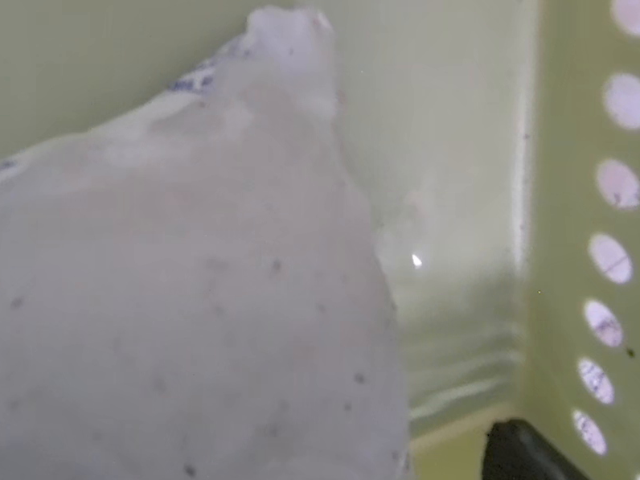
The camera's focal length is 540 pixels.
### How far away from the viewer does the spot at 409,43 sit? Report lengths in m.
around 0.096 m

### Please tell me the depth of the spot at 600,6 as seen from the camera. Report lengths in m.
around 0.093 m

### which one closer to camera, the spot at 276,43 or the spot at 438,109?
the spot at 276,43

### How far is the spot at 276,43 from the spot at 450,43? Report lengths in m.
around 0.035 m

### Find which of the spot at 46,416 and the spot at 450,43 lies farther from the camera.
the spot at 450,43

### How far away from the viewer does the spot at 522,472 sit? Report lengths in m.
around 0.099 m

